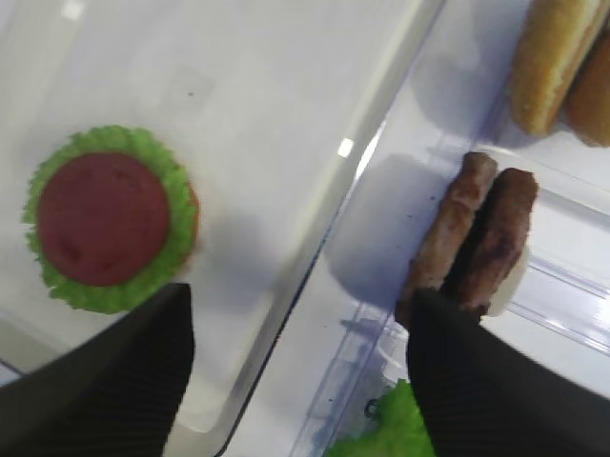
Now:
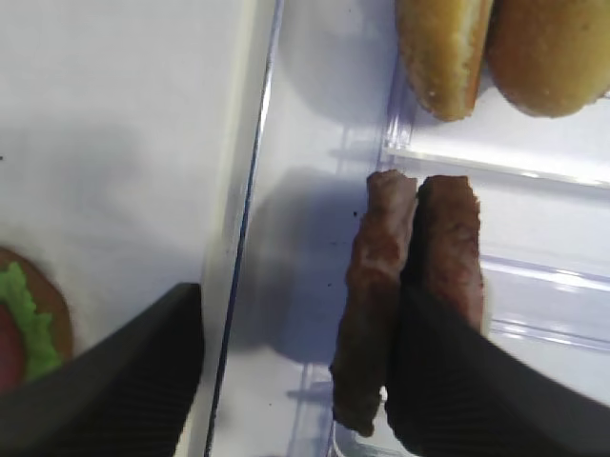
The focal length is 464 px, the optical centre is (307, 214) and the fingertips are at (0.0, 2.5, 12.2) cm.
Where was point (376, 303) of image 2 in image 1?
[456, 221]
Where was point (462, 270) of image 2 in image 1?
[518, 217]
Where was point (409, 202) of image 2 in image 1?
[492, 171]
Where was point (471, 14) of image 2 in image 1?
[567, 58]
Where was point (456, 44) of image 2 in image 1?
[552, 75]
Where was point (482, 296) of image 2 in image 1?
[526, 235]
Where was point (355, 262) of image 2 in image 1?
[449, 195]
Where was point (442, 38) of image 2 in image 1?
[544, 69]
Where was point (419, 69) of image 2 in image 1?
[521, 89]
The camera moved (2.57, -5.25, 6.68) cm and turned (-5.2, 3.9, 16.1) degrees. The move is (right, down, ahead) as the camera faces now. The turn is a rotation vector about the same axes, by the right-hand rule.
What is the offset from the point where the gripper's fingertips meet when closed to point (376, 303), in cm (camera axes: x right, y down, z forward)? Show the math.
In image 1: (456, 221)
Lens distortion: small
Corrected for the turn = (456, 221) rotated by (5.2, -3.9, -16.1) degrees = (413, 143)
Shift in y = 143 - 303 = -160 px
Pixels from centre = 143 - 214 = -71 px
Depth = (focal length * move down - pixels from centre * move ahead) / shift = (464 * (-5.25) - (-71) * 6.68) / (-160) = (-2436 - (-474.28)) / (-160) = -1961.72 / (-160) = 12.3 cm
Right of the camera = (x - centre x) * depth / focal length = (376 - 307) * 12.3 / 464 = 1.8 cm
Down from the camera = (y - centre y) * depth / focal length = (303 - 214) * 12.3 / 464 = 2.4 cm
From the fingertips = (right, down, depth) - fingertips = (1.8, 2.4, 12.3) - (0.0, 2.5, 12.2) = (1.8, -0.1, 0.1) cm
Between the fingers? yes
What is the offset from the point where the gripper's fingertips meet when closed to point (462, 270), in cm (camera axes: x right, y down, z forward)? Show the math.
In image 1: (518, 217)
Lens distortion: small
Corrected for the turn = (518, 217) rotated by (5.2, -3.9, -16.1) degrees = (470, 123)
Shift in y = 123 - 270 = -147 px
Pixels from centre = 123 - 214 = -91 px
Depth = (focal length * move down - pixels from centre * move ahead) / shift = (464 * (-5.25) - (-91) * 6.68) / (-147) = (-2436 - (-607.88)) / (-147) = -1828.12 / (-147) = 12.4 cm
Right of the camera = (x - centre x) * depth / focal length = (462 - 307) * 12.4 / 464 = 4.1 cm
Down from the camera = (y - centre y) * depth / focal length = (270 - 214) * 12.4 / 464 = 1.5 cm
From the fingertips = (right, down, depth) - fingertips = (4.1, 1.5, 12.4) - (0.0, 2.5, 12.2) = (4.1, -1.0, 0.2) cm
Between the fingers? maybe
